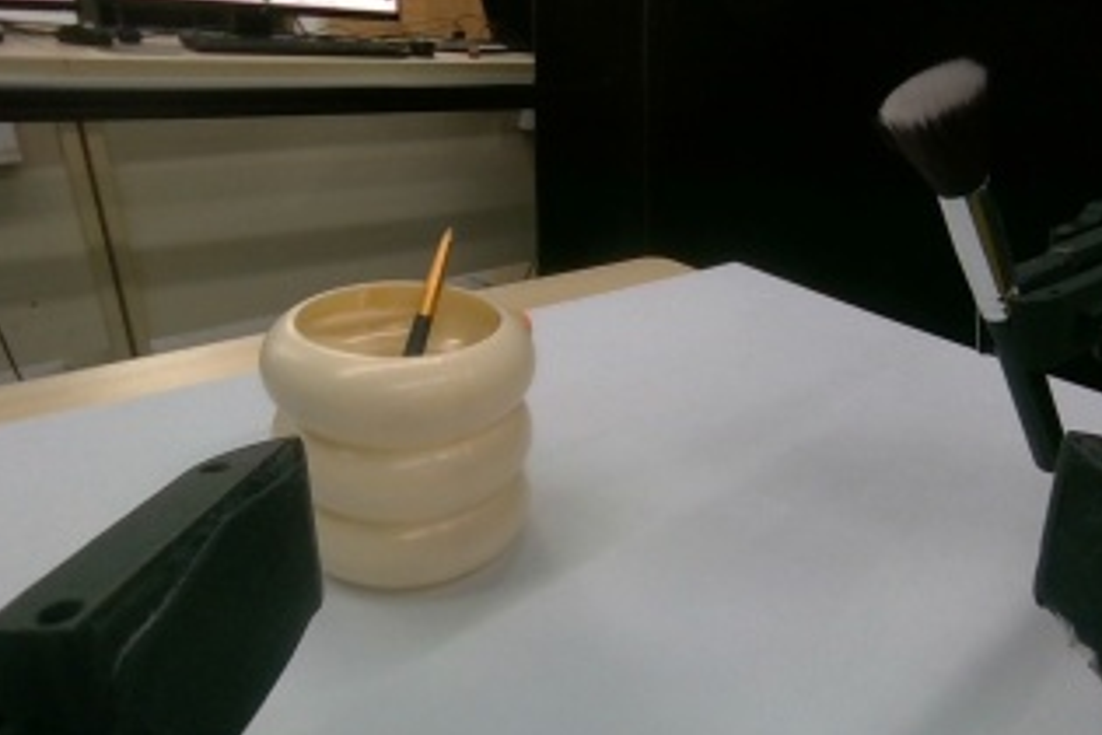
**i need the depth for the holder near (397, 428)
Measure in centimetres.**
About 26.1 cm.

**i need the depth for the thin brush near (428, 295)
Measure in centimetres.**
About 31.8 cm.

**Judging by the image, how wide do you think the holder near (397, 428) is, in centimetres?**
About 8.4 cm.

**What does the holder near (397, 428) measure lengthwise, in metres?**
About 0.128 m.

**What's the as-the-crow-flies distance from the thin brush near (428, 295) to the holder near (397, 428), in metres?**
About 0.079 m.

